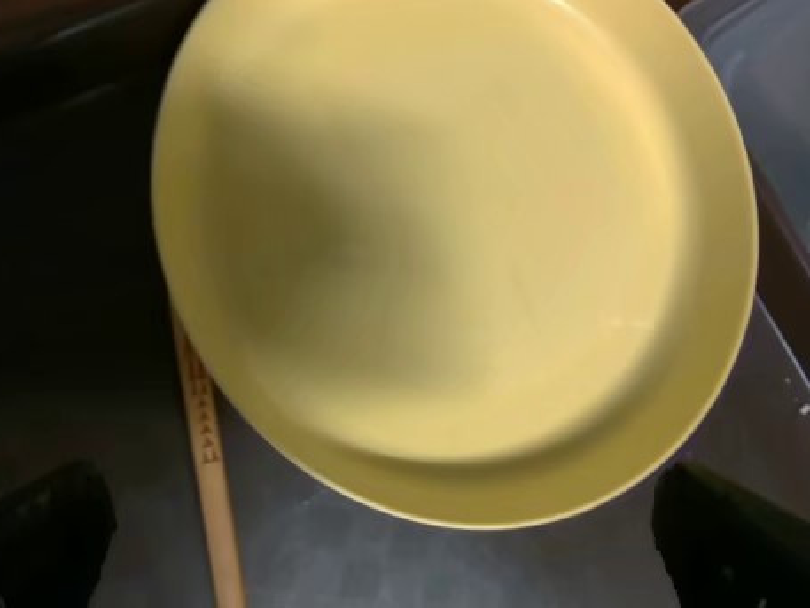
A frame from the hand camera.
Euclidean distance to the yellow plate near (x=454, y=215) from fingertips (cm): 10
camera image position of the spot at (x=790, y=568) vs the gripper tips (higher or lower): lower
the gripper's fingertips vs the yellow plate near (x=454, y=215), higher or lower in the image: lower
